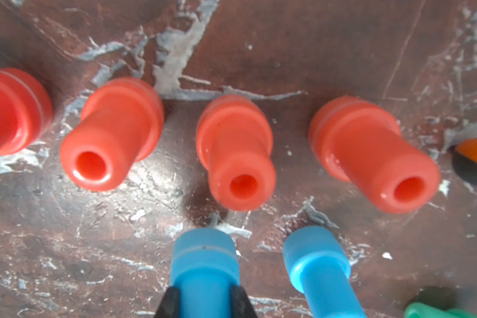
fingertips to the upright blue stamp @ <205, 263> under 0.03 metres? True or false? True
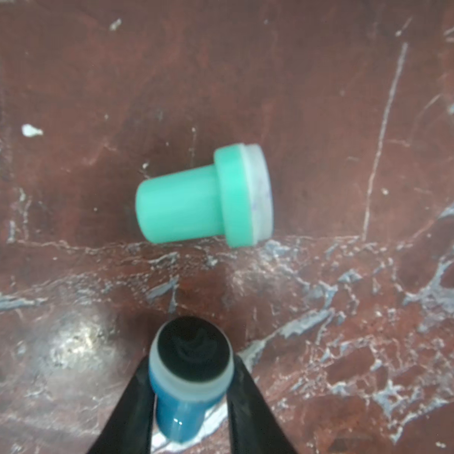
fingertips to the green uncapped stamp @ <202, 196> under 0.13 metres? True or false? True
